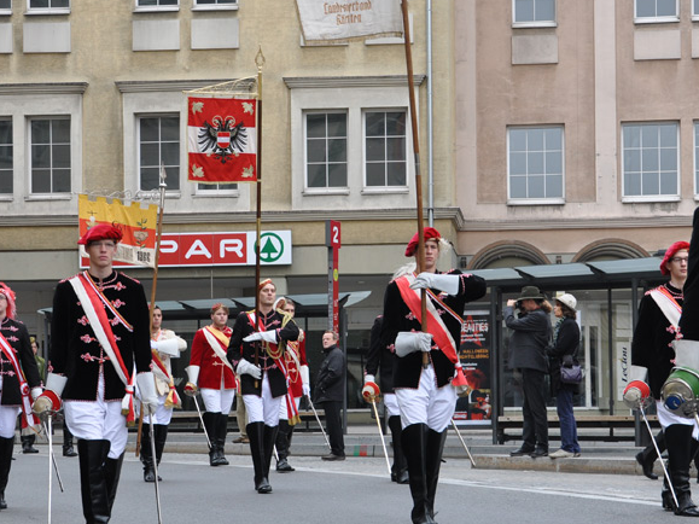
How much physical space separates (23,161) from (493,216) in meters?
10.2

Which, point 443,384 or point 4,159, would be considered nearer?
point 443,384

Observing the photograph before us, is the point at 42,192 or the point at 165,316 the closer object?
the point at 165,316

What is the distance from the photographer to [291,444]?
2133 cm

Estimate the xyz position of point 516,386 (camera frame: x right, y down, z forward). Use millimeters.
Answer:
(1940, 1454, 16989)

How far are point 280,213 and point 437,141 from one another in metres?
3.63

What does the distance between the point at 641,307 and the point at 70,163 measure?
75.8ft

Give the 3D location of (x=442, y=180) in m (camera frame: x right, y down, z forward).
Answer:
(1.96, -1.71, 30.88)

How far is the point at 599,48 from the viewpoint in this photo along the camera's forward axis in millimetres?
31220

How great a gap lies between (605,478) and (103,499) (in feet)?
22.9

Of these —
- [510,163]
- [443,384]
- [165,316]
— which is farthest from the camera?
[510,163]

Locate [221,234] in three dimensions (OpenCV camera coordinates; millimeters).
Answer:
(-2723, -576, 31282)

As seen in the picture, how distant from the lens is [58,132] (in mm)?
32021

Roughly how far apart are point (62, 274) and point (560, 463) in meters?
17.6

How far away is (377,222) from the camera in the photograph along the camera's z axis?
30.9 metres

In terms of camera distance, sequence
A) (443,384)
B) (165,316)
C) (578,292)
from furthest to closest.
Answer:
(165,316) → (578,292) → (443,384)

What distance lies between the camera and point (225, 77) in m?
31.3

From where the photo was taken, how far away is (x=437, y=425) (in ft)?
30.3

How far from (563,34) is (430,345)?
23.3m

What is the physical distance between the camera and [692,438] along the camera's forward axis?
10.6m

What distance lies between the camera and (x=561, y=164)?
103 ft

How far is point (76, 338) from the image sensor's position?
29.4ft

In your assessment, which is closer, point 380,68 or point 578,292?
point 578,292
